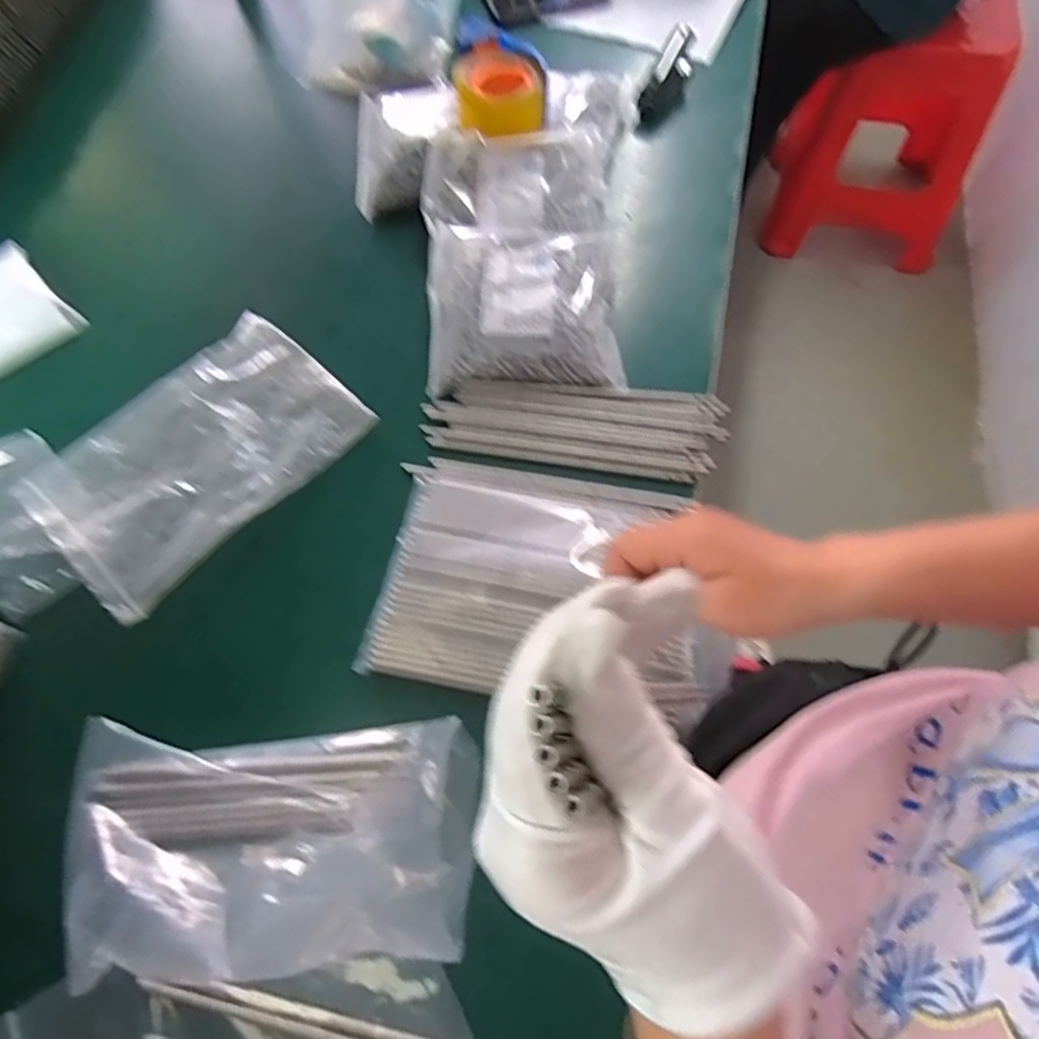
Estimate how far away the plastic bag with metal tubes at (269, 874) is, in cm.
50.7
